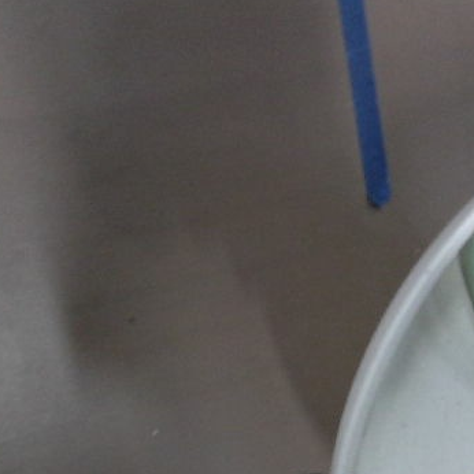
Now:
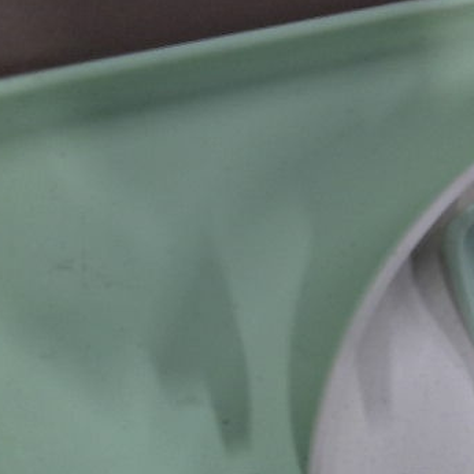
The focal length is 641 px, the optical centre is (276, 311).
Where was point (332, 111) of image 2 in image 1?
out of view
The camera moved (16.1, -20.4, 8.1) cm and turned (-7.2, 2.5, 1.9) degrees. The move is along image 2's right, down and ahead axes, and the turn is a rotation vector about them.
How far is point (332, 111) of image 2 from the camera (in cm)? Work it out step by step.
In image 1: out of view, so can't triangulate
Depth by eye ≈ 17.9 cm
